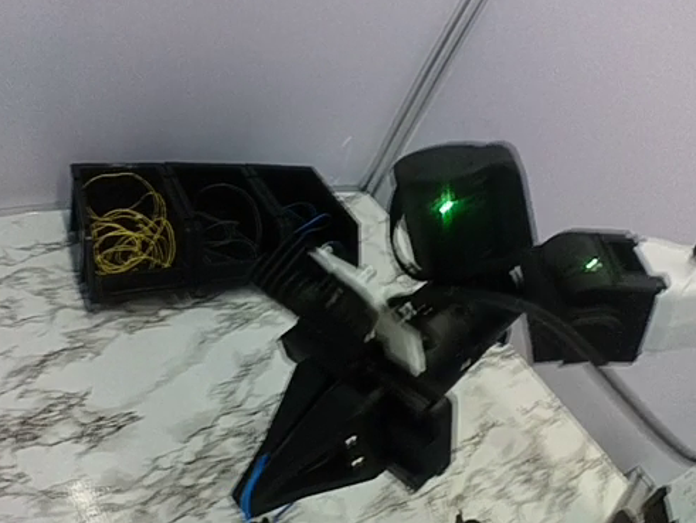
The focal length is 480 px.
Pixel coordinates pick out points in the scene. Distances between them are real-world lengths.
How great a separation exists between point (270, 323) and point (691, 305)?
1.449 feet

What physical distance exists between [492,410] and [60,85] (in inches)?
26.80

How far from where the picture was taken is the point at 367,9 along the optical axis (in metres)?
0.661

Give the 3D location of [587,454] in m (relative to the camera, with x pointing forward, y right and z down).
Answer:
(0.604, 0.353, 0.279)

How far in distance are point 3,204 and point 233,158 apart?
0.349 metres

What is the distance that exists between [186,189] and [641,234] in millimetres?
645

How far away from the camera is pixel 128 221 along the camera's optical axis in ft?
1.756

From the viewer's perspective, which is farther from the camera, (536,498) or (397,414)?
(536,498)

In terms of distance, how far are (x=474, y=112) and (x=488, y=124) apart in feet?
0.117

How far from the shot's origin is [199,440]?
1.326 feet

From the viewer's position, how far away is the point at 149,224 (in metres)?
0.543

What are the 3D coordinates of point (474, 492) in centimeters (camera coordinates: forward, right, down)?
(47.8, 14.1, 25.6)

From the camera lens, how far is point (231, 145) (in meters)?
0.700

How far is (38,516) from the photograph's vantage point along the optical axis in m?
0.283

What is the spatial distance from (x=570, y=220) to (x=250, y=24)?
548 mm

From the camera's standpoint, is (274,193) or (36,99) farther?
(274,193)

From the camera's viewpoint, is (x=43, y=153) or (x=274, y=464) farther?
(x=43, y=153)

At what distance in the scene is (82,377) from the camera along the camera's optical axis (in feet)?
1.303

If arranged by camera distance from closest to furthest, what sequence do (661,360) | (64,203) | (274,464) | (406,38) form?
(274,464), (64,203), (661,360), (406,38)

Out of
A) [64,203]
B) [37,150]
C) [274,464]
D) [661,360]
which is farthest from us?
[661,360]

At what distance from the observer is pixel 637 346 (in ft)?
0.807

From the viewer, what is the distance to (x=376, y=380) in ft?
0.736

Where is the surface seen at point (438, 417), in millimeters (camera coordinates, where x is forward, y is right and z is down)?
(214, 43, 73)
